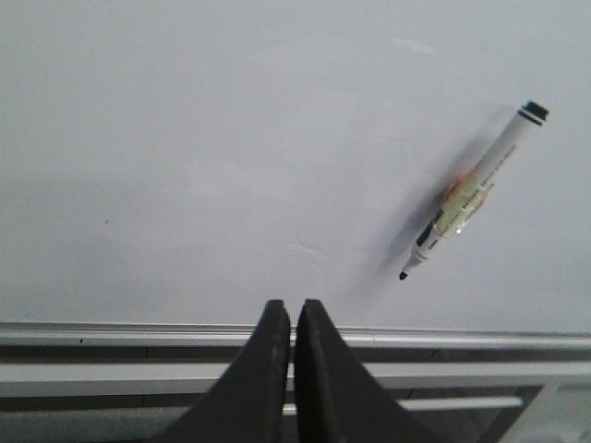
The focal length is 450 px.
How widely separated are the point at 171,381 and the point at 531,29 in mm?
337

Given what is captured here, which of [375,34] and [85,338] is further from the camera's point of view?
[85,338]

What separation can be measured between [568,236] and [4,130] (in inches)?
14.20

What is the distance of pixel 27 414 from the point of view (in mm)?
357

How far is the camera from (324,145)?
10.12 inches

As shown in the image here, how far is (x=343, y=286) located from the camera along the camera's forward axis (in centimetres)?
32.4

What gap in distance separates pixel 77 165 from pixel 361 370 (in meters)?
0.213

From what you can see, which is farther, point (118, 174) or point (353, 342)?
point (353, 342)

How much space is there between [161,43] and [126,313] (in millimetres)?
183

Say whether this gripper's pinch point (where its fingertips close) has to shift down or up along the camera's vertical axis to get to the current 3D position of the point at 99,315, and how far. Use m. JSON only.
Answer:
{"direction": "down", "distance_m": 0.042}

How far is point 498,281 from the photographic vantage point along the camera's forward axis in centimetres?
34.7

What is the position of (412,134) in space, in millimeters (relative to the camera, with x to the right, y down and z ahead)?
(67, -40, 263)

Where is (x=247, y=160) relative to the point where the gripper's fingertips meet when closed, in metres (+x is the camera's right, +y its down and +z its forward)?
(-0.027, -0.057, 0.139)

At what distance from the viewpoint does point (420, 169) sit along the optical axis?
277mm

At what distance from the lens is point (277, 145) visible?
253mm

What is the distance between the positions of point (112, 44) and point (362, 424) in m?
0.204

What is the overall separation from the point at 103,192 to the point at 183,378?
174mm

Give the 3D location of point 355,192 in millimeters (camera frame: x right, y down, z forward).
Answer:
(36, -7, 279)

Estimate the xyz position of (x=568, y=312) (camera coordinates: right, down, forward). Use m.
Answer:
(0.228, 0.091, 0.384)

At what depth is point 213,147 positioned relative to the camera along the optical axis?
24.8 cm

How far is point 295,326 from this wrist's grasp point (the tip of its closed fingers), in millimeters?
204

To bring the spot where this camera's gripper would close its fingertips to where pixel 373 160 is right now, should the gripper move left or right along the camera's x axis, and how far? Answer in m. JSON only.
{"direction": "right", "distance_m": 0.046}

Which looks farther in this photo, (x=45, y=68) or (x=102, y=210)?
(x=102, y=210)

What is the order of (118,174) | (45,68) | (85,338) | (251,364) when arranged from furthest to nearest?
(85,338) > (118,174) > (45,68) > (251,364)

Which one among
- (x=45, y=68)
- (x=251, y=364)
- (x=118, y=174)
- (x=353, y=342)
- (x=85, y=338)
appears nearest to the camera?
(x=251, y=364)

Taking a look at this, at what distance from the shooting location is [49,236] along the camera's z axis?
26.5 cm

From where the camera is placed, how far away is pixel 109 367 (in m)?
0.339
